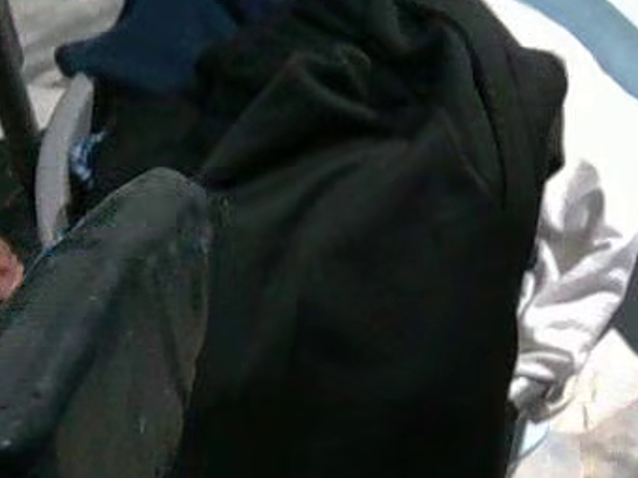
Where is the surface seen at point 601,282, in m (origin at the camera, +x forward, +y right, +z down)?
(0.400, 0.154, 0.024)

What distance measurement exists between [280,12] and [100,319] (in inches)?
13.37

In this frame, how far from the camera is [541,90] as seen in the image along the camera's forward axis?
0.307 m

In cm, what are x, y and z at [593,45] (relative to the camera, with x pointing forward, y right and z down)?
(47.2, 18.0, -12.7)

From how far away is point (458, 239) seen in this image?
0.912 feet

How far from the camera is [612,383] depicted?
1044 millimetres

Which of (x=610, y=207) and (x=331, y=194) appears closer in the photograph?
(x=331, y=194)

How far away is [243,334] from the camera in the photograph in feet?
0.956

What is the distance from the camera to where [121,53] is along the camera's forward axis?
1.456 feet

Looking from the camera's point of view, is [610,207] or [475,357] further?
[610,207]

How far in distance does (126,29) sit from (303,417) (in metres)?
0.274

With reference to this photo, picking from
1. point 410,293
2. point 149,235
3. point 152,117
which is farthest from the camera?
point 152,117

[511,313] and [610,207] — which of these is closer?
[511,313]

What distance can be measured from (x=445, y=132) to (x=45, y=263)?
0.742 ft

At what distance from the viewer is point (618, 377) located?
3.440 feet

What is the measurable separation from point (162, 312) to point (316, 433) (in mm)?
223

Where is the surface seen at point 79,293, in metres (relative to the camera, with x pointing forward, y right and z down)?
(0.069, -0.021, 0.005)

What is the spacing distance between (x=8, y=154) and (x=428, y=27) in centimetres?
91.9

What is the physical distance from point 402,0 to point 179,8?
16.6 centimetres

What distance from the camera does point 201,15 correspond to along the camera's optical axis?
0.440 metres

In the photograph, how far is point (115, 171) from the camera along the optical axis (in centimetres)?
37.7

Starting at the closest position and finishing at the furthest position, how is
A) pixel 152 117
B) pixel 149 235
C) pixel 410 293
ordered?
pixel 149 235, pixel 410 293, pixel 152 117

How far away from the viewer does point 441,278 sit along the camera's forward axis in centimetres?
27.9
